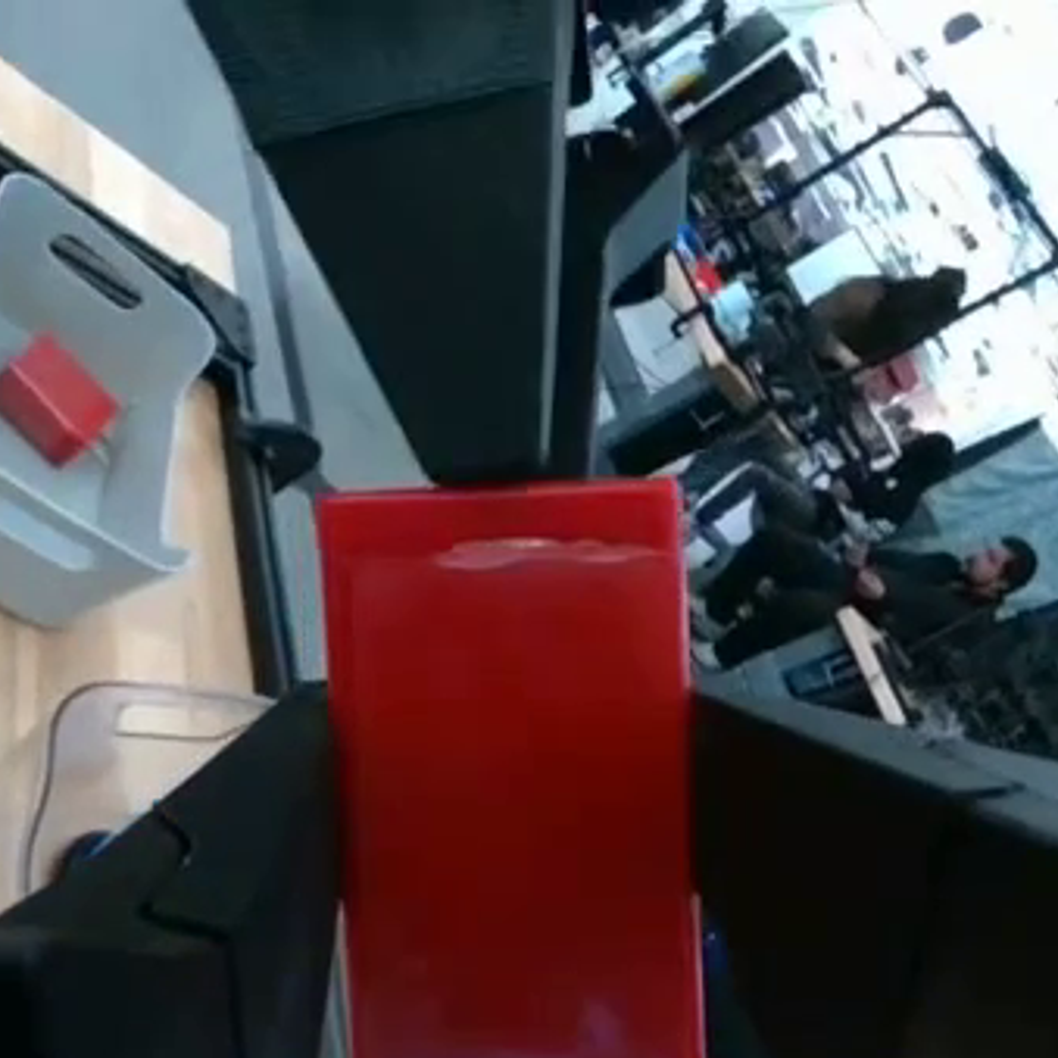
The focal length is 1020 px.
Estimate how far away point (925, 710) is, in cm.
285.1
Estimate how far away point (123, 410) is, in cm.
57.6
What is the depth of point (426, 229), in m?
0.10
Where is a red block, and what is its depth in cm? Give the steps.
Pixel: (42, 391)
Opposite edges: (13, 362), (92, 442)
Size in the image = sqrt((92 - 13)^2 + (442 - 362)^2) = 112 px
True size: about 5.5 cm
Distance = focal length * true size / size in the image = 1020 * 5.5 / 112 = 50.1 cm
